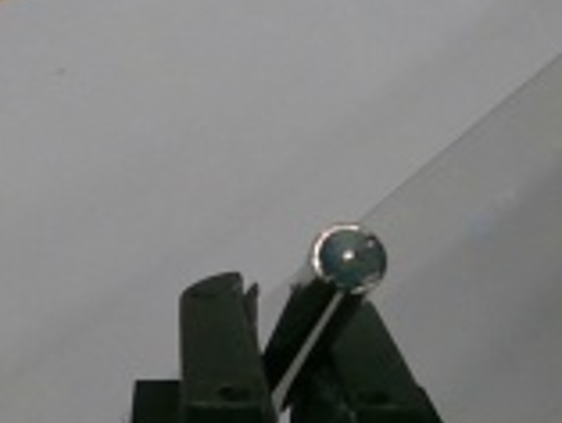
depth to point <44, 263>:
25 centimetres
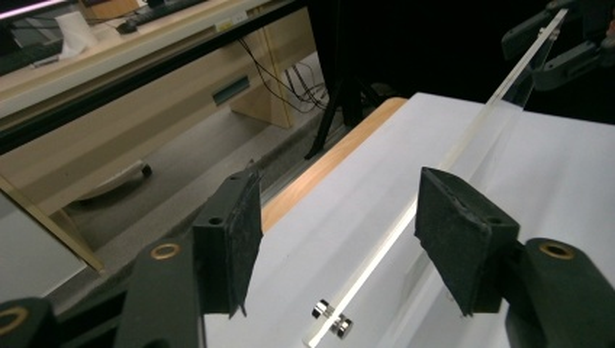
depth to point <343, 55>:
126 centimetres
